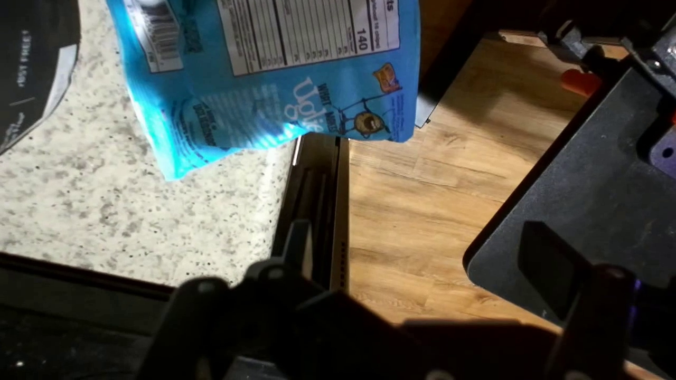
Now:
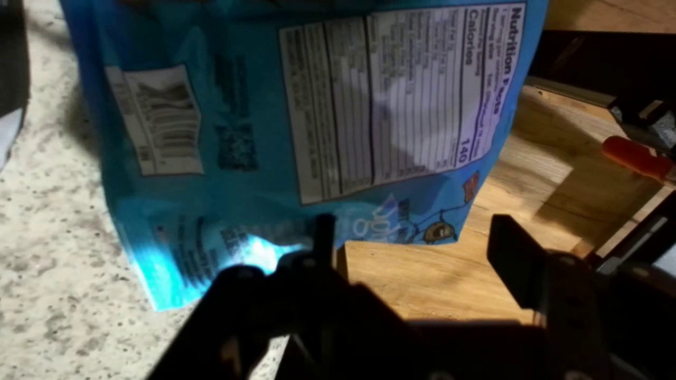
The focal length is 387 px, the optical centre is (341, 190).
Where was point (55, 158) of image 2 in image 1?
[99, 81]
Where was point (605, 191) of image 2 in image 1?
hidden
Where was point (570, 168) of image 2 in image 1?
hidden
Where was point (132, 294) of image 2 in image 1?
[157, 186]
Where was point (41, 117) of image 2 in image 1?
[89, 52]
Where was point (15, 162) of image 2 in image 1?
[74, 86]
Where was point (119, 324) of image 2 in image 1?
[149, 210]
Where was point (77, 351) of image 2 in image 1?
[122, 233]
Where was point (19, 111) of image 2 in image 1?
[74, 46]
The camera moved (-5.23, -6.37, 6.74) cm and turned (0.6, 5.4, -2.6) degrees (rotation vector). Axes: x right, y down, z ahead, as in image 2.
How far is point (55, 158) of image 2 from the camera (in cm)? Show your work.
In image 1: (99, 81)
Lens distortion: small
With the camera's turn undone = (99, 81) rotated by (-0.6, -5.4, 2.6) degrees = (51, 66)
Disparity in y = 66 - 158 = -92 px
Pixels from centre = 66 - 190 = -124 px
Depth = (focal length * move down - pixels from centre * move ahead) / disparity = (387 * (-6.37) - (-124) * 6.74) / (-92) = (-2465.19 - (-835.76)) / (-92) = -1629.43 / (-92) = 17.7 cm
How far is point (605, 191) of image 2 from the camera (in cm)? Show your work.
In image 1: hidden, so can't triangulate
Depth by eye ~ 119.4 cm
